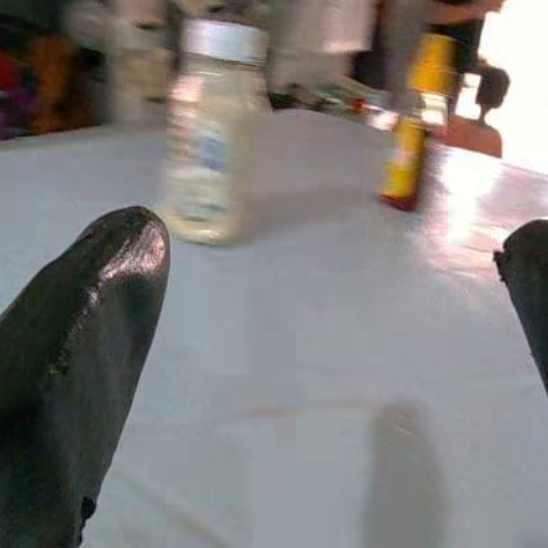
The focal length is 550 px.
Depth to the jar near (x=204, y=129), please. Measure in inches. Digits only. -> 13.3
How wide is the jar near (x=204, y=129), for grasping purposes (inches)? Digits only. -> 2.1
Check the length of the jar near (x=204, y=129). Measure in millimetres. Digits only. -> 140
